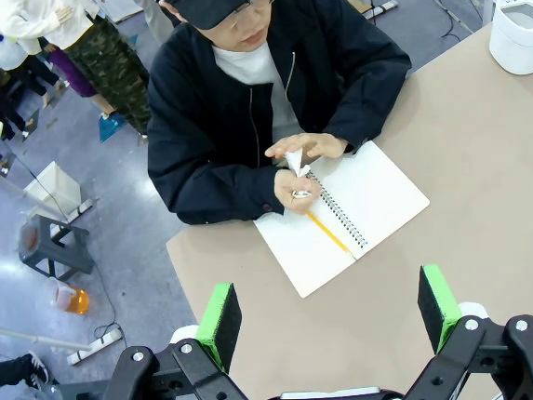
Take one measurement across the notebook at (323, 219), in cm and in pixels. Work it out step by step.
Real size ≈ 27.7 cm
Edge pixels: (276, 257), (394, 165)
Apparent size = √((394 - 276)² + (257 - 165)²) = 150 px
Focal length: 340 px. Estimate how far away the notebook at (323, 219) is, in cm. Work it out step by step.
Depth = focal length · real size / apparent size = 340 · 27.7 / 150 = 62.8 cm
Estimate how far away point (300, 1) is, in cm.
57.9
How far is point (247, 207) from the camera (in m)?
0.592
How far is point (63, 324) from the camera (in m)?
1.657
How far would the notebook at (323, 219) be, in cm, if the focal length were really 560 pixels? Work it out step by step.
Depth = focal length · real size / apparent size = 560 · 27.7 / 150 = 103.4 cm
